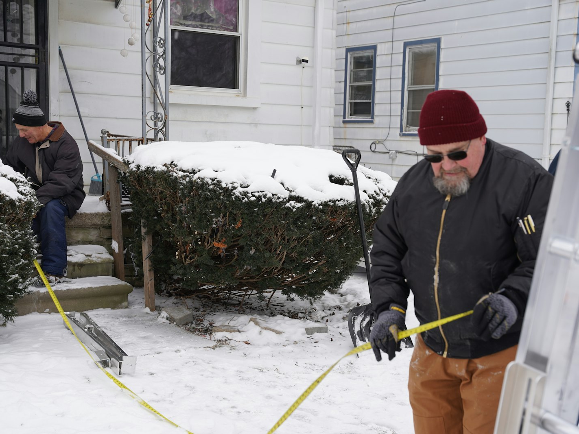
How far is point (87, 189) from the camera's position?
24.4 ft

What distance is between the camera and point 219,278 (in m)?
4.87

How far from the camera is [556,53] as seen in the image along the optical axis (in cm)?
943

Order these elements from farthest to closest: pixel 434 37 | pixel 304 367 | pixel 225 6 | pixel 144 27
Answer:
pixel 434 37, pixel 225 6, pixel 144 27, pixel 304 367

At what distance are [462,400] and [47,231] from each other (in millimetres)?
4081

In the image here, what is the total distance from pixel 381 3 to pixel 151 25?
21.6 feet

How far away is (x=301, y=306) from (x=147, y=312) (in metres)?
1.48

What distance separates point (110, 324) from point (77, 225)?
4.65 ft

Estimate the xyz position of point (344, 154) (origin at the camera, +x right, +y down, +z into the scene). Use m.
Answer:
(0.45, -0.51, 4.93)

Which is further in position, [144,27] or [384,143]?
[384,143]

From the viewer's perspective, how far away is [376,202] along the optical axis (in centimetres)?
522

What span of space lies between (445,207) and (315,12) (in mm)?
6961

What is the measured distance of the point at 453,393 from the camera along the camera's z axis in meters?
2.51

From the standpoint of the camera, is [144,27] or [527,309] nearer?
[527,309]

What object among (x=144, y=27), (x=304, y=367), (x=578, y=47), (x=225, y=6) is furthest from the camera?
(x=225, y=6)

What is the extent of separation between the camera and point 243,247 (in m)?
4.90

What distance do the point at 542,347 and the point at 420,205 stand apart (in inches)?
43.8

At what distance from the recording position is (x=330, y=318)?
18.3 ft

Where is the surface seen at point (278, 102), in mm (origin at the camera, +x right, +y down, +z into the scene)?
(-151, -1637, 8577)

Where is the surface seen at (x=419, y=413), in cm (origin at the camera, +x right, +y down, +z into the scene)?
(54, 82, 252)

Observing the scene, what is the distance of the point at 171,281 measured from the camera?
18.6 ft

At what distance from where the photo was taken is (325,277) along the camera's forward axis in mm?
5100

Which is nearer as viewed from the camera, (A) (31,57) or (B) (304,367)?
(B) (304,367)
